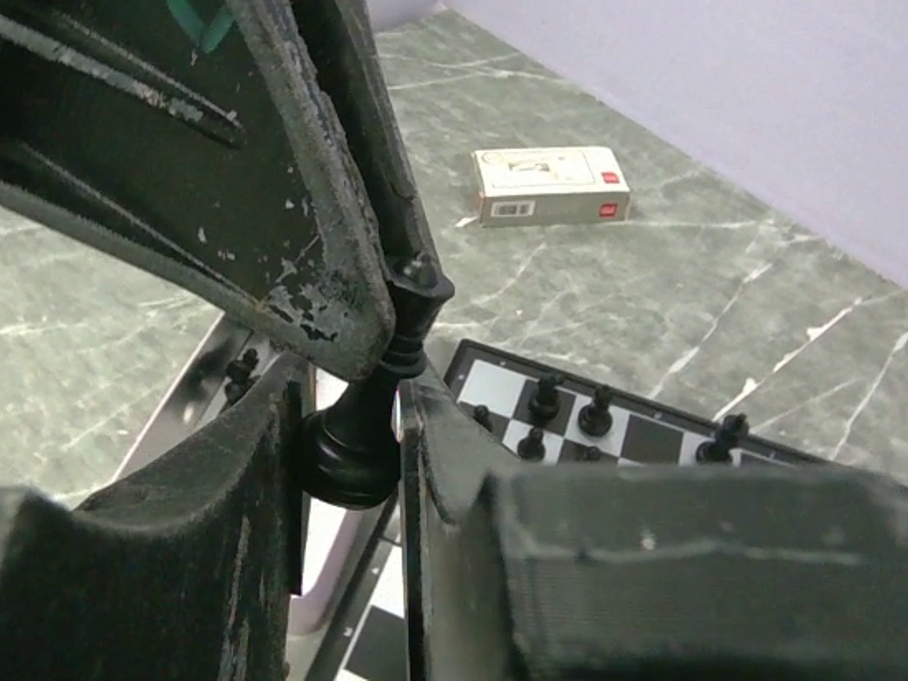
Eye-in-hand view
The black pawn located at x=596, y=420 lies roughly 29.4cm from the fingertips.
